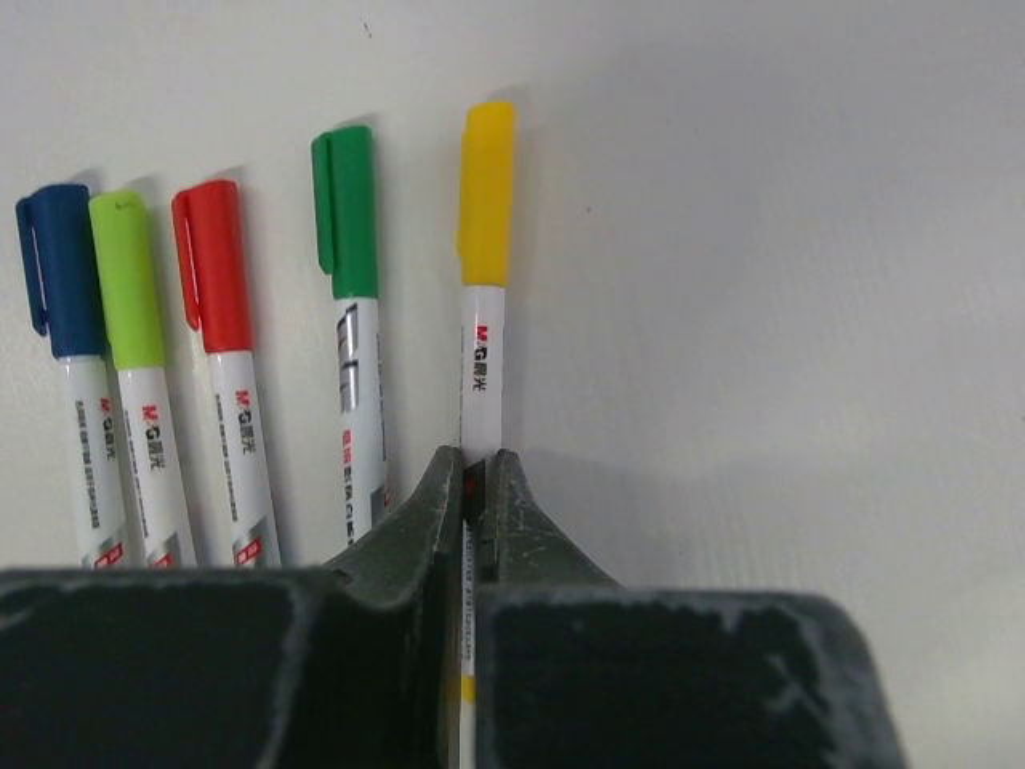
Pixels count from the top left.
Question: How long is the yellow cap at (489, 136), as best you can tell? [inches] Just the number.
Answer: 1.6

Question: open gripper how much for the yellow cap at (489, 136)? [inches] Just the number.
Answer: 0.5

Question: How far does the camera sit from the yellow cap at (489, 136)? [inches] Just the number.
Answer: 5.6

